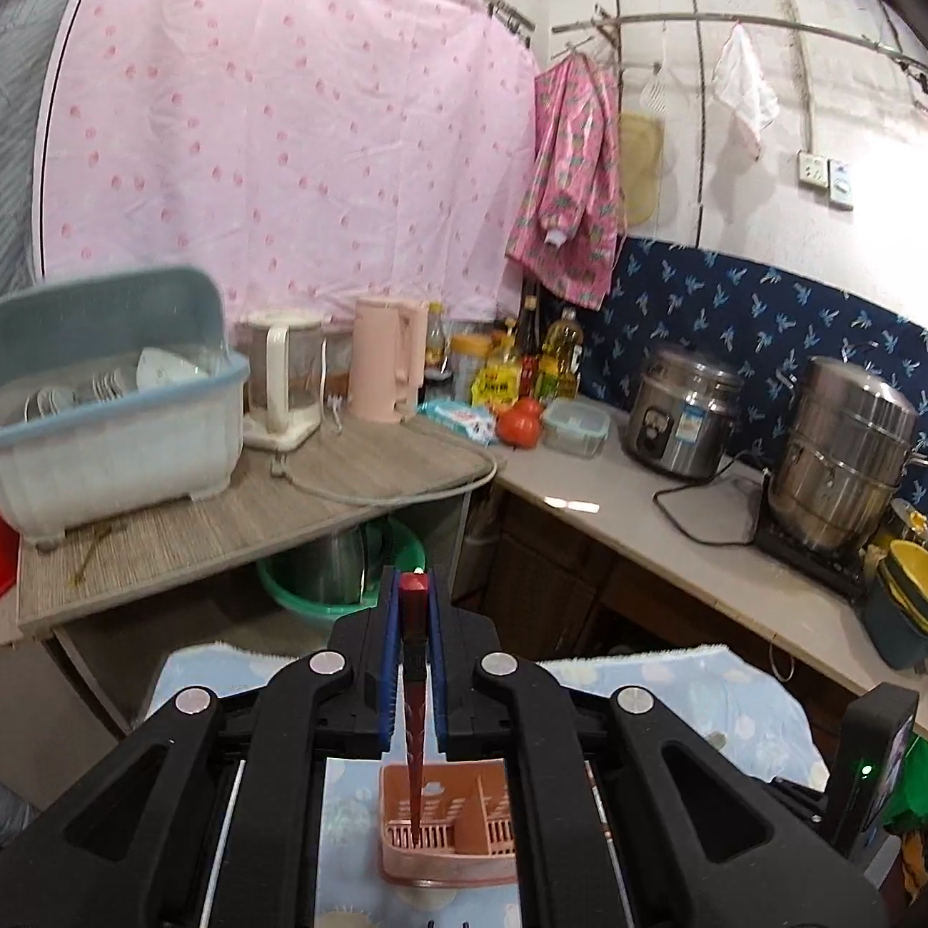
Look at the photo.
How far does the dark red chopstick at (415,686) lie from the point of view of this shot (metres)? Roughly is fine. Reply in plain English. In camera coordinates, the dark red chopstick at (415,686) has a depth of 0.11 m.
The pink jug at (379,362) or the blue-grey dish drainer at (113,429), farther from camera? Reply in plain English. Of the pink jug at (379,362) and the blue-grey dish drainer at (113,429), the one sitting further away is the pink jug.
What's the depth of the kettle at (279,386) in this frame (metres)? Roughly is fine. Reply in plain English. In this image, the depth of the kettle at (279,386) is roughly 0.68 m.
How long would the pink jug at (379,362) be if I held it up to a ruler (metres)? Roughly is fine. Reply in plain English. Physically, the pink jug at (379,362) is about 0.25 m in length.
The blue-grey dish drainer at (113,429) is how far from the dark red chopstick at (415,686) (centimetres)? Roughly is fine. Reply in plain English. The real-world distance between the dark red chopstick at (415,686) and the blue-grey dish drainer at (113,429) is approximately 48 cm.
